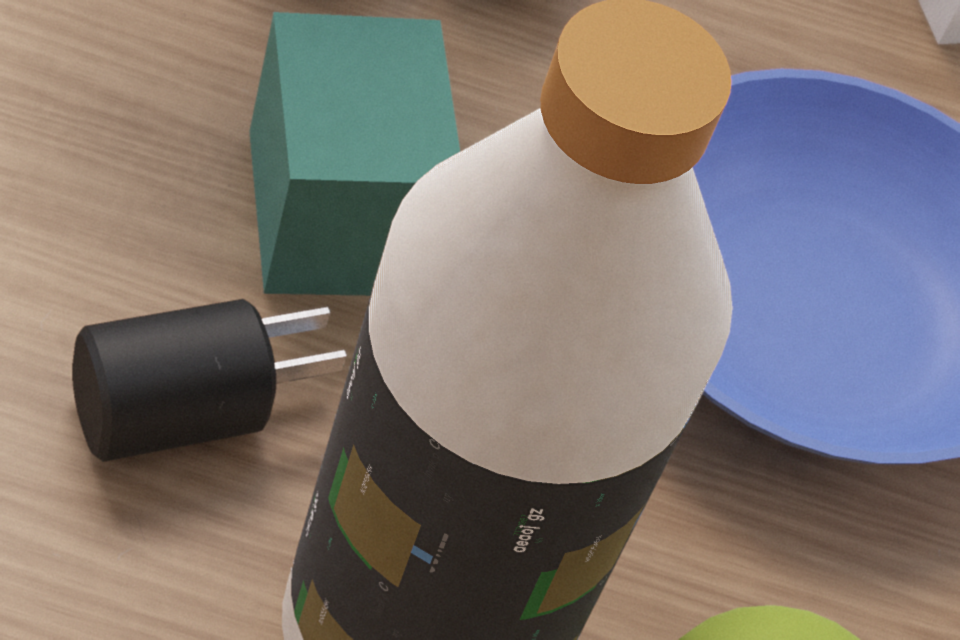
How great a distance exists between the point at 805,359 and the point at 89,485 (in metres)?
0.188

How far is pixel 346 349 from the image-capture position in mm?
601

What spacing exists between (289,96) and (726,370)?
0.132m

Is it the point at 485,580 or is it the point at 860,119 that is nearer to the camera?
the point at 485,580

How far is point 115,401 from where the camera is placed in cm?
54.4

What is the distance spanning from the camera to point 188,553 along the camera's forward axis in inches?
21.99

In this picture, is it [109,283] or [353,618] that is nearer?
[353,618]

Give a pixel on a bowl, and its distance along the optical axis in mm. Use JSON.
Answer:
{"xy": [838, 265], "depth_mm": 645}

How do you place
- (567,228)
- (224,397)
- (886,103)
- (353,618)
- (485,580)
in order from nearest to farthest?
1. (567,228)
2. (485,580)
3. (353,618)
4. (224,397)
5. (886,103)

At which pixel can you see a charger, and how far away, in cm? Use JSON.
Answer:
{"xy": [185, 376], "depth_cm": 55.0}

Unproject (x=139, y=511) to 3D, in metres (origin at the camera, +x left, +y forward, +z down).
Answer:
(0.079, 0.562, 0.045)

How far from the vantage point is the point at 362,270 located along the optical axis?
0.603m

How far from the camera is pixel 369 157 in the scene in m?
0.577

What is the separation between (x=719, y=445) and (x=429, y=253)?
0.630ft

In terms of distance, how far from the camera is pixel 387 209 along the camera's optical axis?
0.583 m

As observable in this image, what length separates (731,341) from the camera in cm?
62.3

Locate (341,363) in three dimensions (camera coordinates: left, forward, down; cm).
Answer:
(3.3, 57.2, 1.0)

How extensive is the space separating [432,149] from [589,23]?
18.0 centimetres

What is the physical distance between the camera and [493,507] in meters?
0.455
